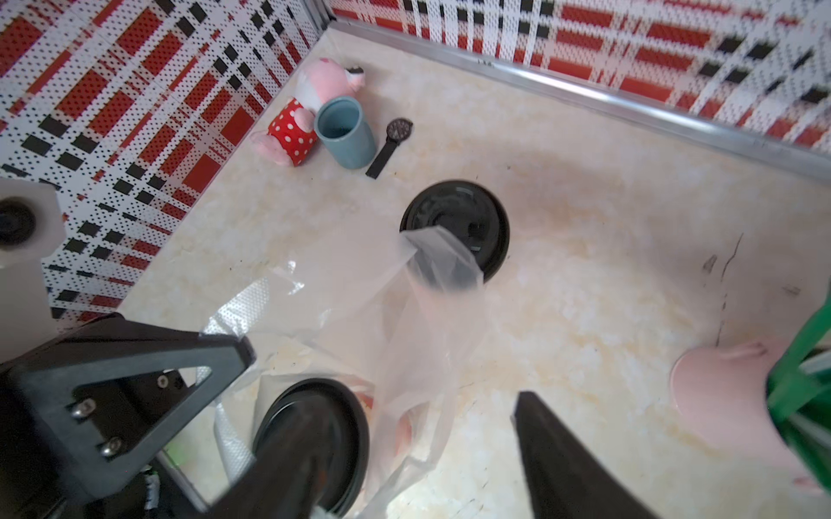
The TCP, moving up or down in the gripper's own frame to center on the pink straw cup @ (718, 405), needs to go 13.5 centimeters down.
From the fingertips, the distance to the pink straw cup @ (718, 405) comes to 31.5 centimeters.
